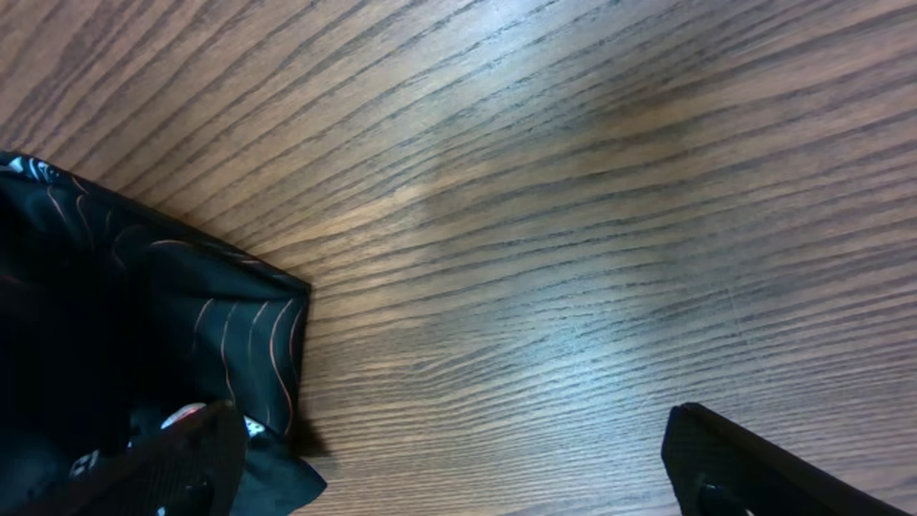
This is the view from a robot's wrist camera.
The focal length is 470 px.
In the left-right direction, how far is the patterned fabric @ 186,306 from the fingers? Answer in cm.
left: 11.1
Still short of the patterned fabric @ 186,306 after the jaws advance 6 centimetres straight ahead? Reply YES or NO.
YES
